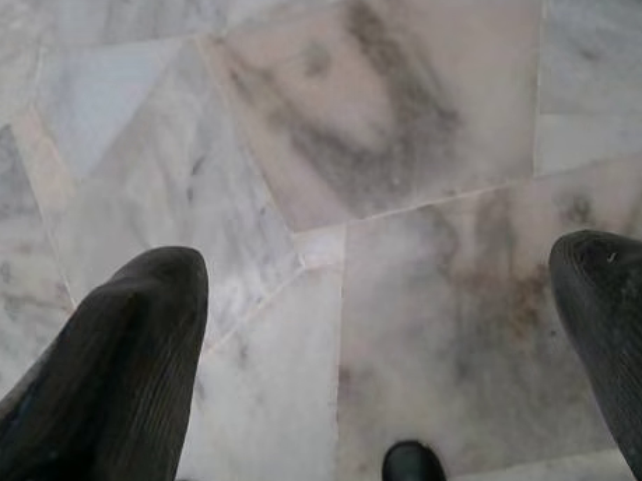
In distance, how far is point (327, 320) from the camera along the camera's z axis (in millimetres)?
713

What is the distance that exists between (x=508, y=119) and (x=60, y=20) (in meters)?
0.703

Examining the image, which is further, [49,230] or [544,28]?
[49,230]

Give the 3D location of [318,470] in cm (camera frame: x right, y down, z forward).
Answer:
(-0.3, 27.8, 68.3)

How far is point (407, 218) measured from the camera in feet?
2.339

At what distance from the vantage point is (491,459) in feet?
2.126

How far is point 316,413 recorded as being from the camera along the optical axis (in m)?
0.696

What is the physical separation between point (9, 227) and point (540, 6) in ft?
2.681

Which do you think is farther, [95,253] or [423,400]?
[95,253]

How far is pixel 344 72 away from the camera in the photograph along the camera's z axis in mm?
765

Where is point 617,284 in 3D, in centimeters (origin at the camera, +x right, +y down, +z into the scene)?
(4.0, 0.6, 7.6)

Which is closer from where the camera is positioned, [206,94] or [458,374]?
[458,374]

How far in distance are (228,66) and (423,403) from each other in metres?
0.528

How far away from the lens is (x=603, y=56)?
0.702m

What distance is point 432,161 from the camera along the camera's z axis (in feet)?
2.357

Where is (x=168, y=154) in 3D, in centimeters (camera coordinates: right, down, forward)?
(-21.7, -12.2, 80.8)

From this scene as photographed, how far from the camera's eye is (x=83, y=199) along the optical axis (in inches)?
32.72

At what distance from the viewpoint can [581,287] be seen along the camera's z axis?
0.287 ft

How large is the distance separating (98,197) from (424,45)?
50.7 cm

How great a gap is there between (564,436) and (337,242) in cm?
34.9

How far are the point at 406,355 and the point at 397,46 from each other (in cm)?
40.6
